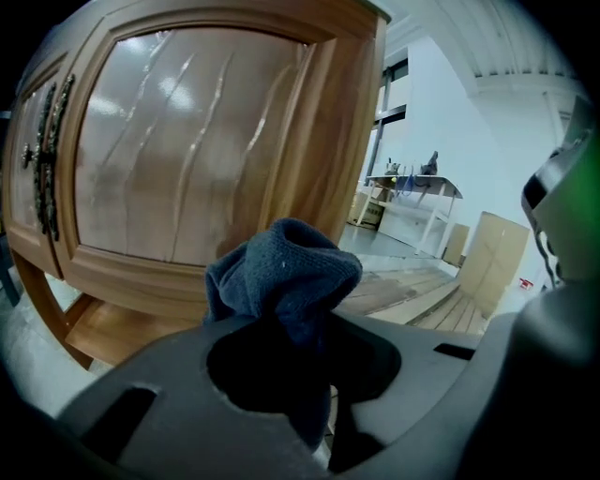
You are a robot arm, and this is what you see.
Say the depth of the table at <418, 187>.

Approx. 1273 mm.

Find the real distance, not the image one, between the bunched dark blue cloth at <286, 273> and the table at <418, 187>.

Approx. 1896 mm.

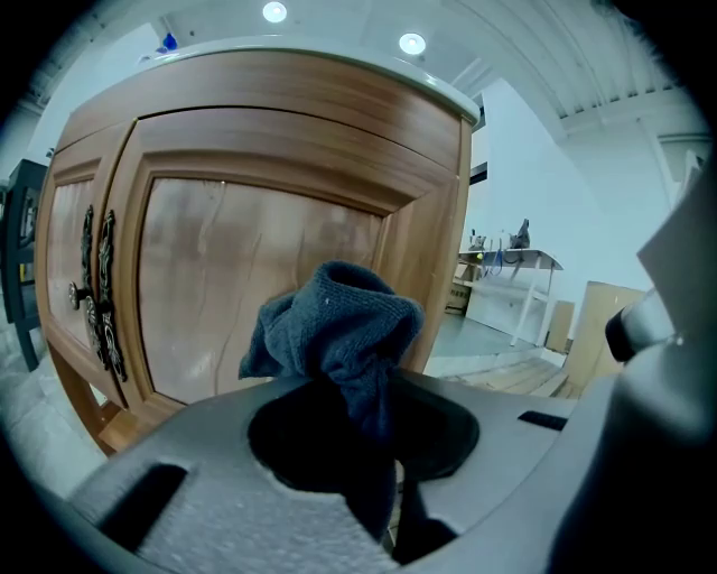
Say the depth of the cabinet door at <224, 269>.

Approx. 87 mm.

Find the real distance, not the image one, between the cabinet door at <224, 269> and the pinched cloth at <337, 325>.

Approx. 78 mm.

